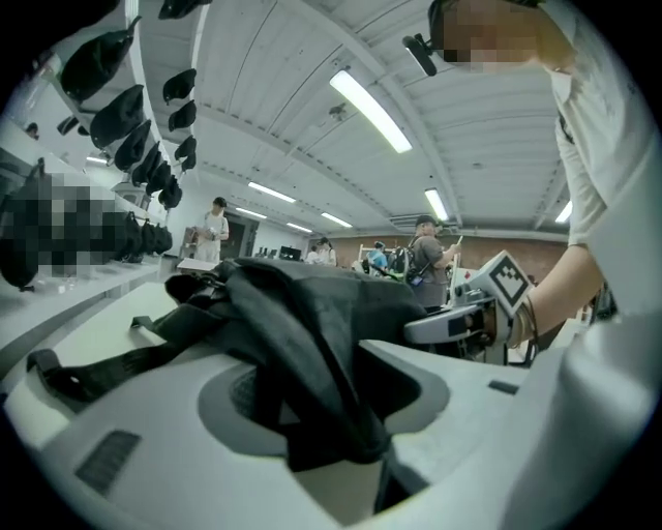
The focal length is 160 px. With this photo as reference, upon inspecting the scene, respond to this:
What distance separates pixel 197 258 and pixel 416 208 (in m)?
4.708

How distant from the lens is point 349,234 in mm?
4909

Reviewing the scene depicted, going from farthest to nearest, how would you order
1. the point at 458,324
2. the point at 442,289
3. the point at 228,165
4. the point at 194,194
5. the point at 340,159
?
the point at 194,194
the point at 228,165
the point at 340,159
the point at 442,289
the point at 458,324

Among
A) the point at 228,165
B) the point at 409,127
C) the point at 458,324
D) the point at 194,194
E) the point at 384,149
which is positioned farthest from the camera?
the point at 194,194

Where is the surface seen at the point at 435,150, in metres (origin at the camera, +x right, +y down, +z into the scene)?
(1.353, -1.451, 1.494)

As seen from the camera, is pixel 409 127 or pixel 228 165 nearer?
pixel 409 127

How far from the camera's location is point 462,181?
2060 millimetres

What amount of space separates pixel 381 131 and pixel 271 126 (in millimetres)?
1694

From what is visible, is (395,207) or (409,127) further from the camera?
(395,207)

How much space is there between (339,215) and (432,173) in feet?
9.387

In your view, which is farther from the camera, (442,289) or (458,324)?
(442,289)

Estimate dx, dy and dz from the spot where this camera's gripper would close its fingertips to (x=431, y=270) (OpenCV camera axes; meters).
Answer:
(0.892, 0.002, 1.121)

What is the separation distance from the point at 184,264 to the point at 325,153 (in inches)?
104.38

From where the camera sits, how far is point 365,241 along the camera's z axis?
15.238 feet

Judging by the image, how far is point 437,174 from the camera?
215.2cm

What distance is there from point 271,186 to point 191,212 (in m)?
2.503

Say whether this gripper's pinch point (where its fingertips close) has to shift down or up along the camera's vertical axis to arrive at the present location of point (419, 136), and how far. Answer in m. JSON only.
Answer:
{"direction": "up", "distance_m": 1.558}

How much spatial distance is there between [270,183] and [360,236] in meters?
3.023

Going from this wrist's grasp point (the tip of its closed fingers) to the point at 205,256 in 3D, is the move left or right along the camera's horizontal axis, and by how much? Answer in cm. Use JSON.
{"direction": "left", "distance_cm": 188.8}

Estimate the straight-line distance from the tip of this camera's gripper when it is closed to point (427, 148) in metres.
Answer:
2.395

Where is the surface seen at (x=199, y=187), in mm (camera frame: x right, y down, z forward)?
(-3817, -2243, 3501)

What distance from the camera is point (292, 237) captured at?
554.4 cm

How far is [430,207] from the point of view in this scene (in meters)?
3.287

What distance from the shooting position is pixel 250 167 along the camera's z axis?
9.999 ft

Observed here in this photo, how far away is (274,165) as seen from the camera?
2.918 m

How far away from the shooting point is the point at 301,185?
364.2cm

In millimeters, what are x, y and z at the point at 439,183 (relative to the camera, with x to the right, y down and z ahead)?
(2055, -1519, 2387)
